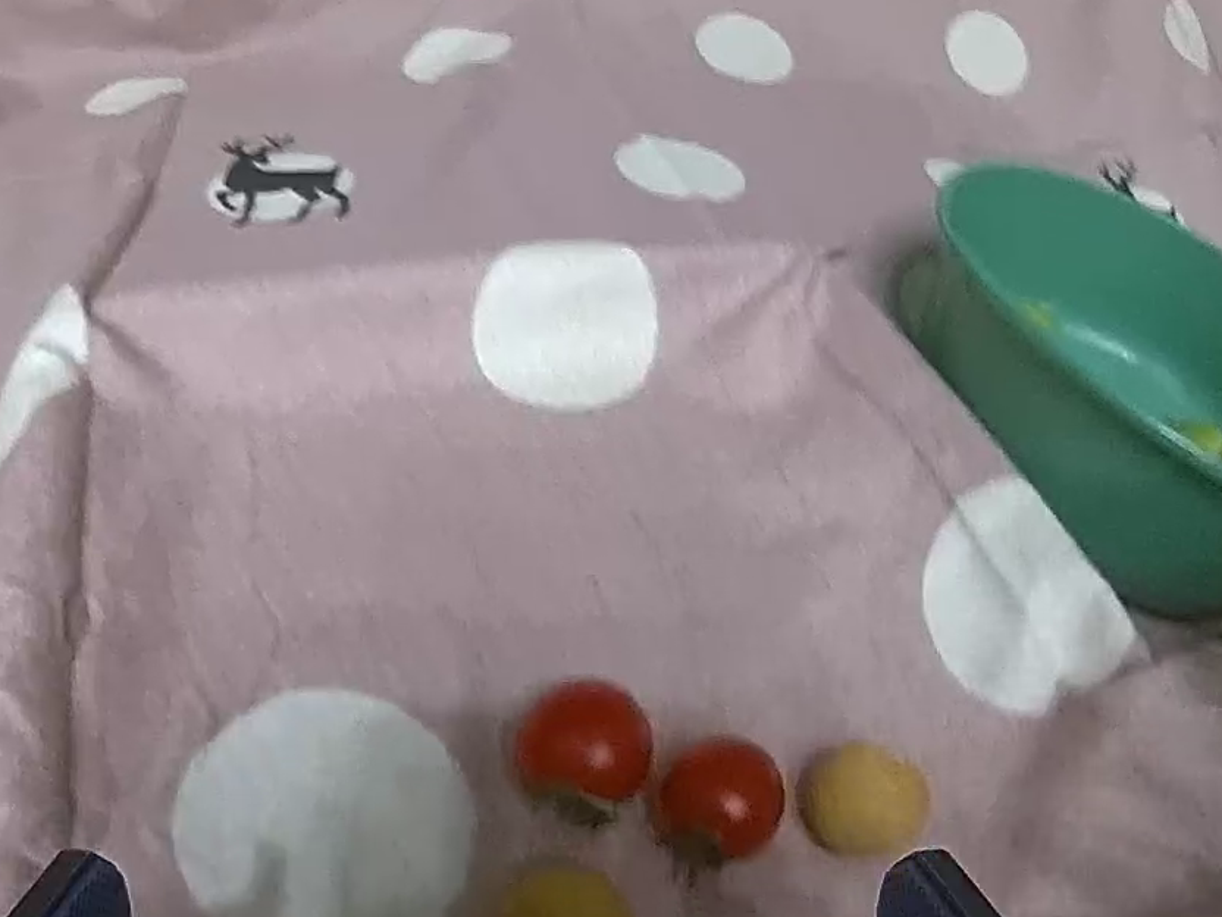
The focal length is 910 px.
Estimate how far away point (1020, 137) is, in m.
0.52
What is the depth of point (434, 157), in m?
0.40
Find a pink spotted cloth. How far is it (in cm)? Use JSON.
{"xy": [282, 290], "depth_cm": 28.1}
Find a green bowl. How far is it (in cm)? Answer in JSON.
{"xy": [1074, 316], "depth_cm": 34.0}
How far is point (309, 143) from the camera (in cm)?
41.2
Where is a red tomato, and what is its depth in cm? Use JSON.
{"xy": [585, 747], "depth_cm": 18.7}
